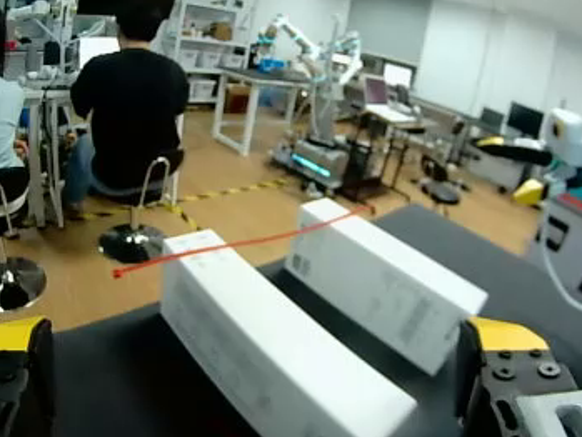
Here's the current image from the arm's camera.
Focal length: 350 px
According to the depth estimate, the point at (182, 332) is 0.4 m from the camera.
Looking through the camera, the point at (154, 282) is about 1.5 m away.
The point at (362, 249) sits 0.4 m from the camera.
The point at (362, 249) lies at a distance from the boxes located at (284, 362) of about 0.2 m.
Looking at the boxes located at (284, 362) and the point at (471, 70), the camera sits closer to the boxes located at (284, 362).
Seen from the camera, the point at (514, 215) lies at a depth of 3.5 m.
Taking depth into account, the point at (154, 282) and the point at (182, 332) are 1.3 m apart.
